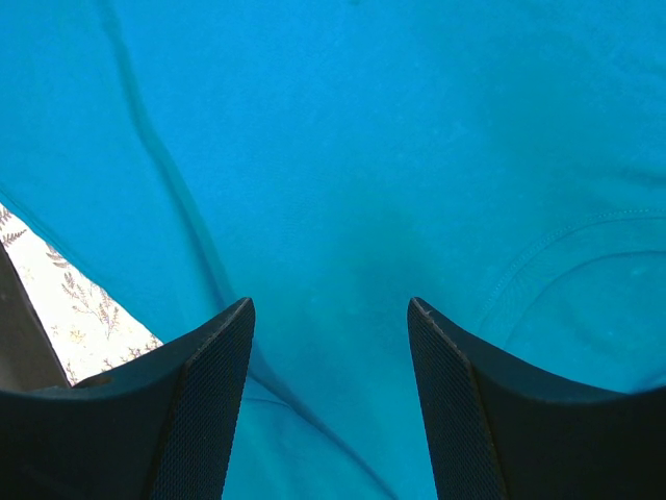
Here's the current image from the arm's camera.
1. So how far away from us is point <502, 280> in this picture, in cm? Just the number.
22
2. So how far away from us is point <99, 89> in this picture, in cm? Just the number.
28
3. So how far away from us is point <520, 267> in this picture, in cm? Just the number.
22
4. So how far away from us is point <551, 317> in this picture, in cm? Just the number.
22
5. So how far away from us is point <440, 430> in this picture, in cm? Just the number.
11
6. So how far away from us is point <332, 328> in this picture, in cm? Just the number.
24
